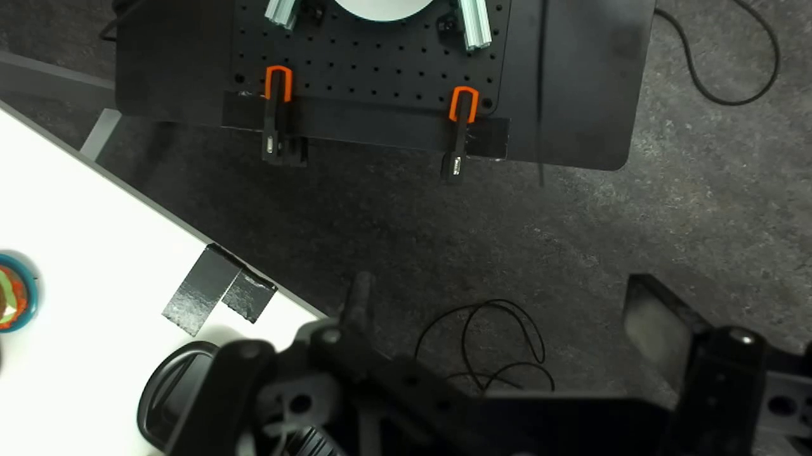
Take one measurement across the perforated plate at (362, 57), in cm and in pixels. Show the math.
Physical size ≈ 30.2 cm
Edge pixels: (233, 37), (502, 58)
Size in the image = √((502 - 233)² + (58 - 37)²) = 270 px
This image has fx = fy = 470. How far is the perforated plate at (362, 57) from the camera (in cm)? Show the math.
Distance = focal length × physical size / size in the image = 470 × 30.2 / 270 = 52.6 cm
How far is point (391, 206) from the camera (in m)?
1.33
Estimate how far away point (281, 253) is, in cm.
137.0
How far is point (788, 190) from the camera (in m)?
1.27
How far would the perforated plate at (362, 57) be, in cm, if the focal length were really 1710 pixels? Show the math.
Distance = focal length × physical size / size in the image = 1710 × 30.2 / 270 = 191.3 cm
